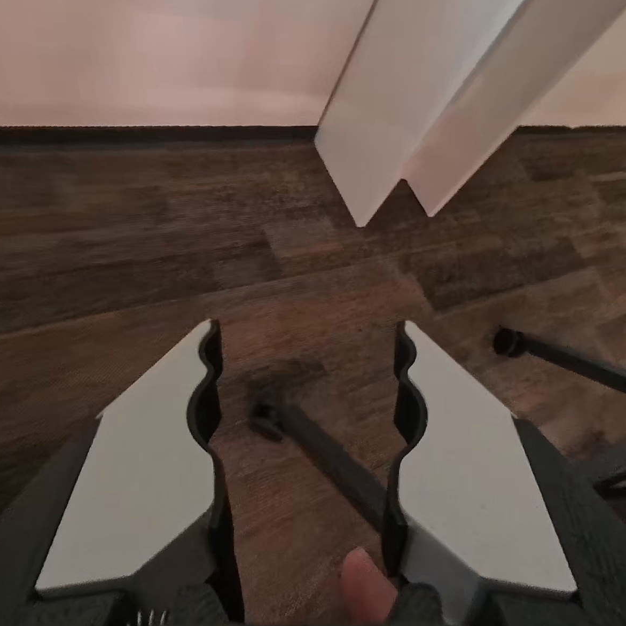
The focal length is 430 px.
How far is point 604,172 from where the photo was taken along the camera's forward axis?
8.348 feet

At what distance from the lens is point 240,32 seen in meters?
1.240

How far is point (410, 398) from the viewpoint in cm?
10.0

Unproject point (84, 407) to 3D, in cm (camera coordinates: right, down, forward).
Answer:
(-52.5, 22.4, 96.6)

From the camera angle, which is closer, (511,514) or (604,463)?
(511,514)

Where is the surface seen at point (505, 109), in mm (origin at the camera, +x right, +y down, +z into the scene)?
(598, -617, 1425)

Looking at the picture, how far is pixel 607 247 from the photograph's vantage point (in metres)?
2.202

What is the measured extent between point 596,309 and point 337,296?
128.7cm

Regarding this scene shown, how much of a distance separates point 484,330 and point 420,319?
28.2cm

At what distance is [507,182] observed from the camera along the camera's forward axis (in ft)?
6.904

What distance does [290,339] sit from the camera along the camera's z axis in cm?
126.1

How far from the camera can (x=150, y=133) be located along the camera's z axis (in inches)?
54.64

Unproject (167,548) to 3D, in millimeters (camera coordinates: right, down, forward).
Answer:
(-22, 37, 62)

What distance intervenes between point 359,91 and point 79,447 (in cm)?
155.8

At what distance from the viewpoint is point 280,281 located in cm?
134.6

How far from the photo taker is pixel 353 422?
121.0 cm

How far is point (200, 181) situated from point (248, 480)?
92.9 cm

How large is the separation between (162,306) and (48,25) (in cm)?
65.8

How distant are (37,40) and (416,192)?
127.4cm
